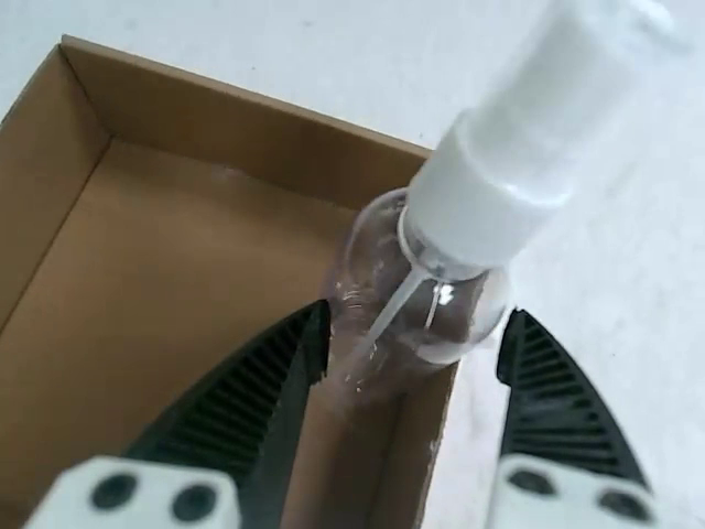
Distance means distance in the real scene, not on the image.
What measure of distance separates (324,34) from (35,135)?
142 mm

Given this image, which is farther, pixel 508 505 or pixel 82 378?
pixel 82 378

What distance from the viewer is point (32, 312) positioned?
19.4cm

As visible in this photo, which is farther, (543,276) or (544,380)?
(543,276)

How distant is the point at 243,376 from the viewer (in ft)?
0.347

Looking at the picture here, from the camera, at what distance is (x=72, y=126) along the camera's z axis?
0.649 feet

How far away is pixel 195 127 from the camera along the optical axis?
202 millimetres

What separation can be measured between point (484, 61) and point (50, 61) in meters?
0.196

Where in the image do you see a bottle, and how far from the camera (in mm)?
[413,291], 119 mm

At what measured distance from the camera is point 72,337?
7.58 inches

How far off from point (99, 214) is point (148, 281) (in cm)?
3.8

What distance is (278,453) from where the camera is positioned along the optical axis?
0.101 m

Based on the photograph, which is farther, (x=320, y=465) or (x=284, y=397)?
(x=320, y=465)

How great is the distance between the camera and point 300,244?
8.52 inches

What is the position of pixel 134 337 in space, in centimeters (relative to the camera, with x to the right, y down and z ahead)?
(-8.8, 2.8, 19.5)

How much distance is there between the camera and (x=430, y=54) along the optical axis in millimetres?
256

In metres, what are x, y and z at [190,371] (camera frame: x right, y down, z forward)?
(-0.066, 0.041, 0.191)

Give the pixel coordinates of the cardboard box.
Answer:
(243, 109)

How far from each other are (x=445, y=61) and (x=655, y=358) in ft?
0.560
